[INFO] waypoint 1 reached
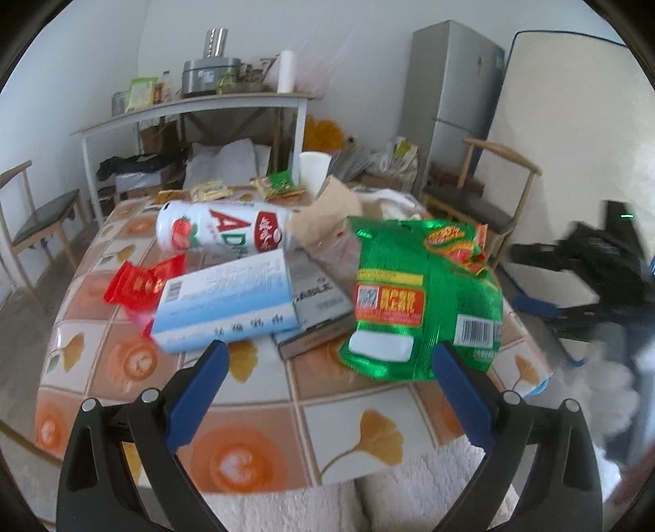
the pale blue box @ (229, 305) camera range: 190 mm.
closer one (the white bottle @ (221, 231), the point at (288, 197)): The white bottle @ (221, 231).
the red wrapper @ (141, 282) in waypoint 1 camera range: 237 mm.
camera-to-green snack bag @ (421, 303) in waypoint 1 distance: 182 mm.
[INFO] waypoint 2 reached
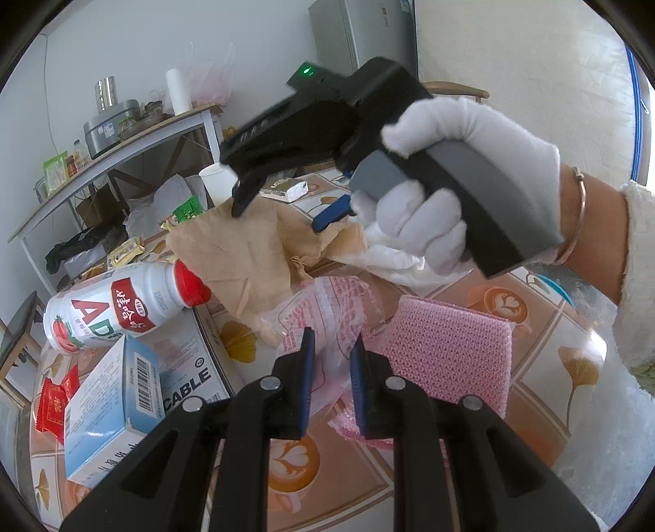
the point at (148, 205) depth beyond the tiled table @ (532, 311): 928 mm.
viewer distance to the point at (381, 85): 101 mm.
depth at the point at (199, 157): 1433 mm.
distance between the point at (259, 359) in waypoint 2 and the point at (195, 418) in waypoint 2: 120 mm.
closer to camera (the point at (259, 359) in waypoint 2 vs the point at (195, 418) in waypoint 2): The point at (195, 418) in waypoint 2.
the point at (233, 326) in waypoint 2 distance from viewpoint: 206 mm.
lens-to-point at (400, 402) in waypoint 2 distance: 68 mm.
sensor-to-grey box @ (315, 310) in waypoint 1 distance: 218 mm.
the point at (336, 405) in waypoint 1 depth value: 183 mm.
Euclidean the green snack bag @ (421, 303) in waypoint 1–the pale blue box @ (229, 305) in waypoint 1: 150 mm.
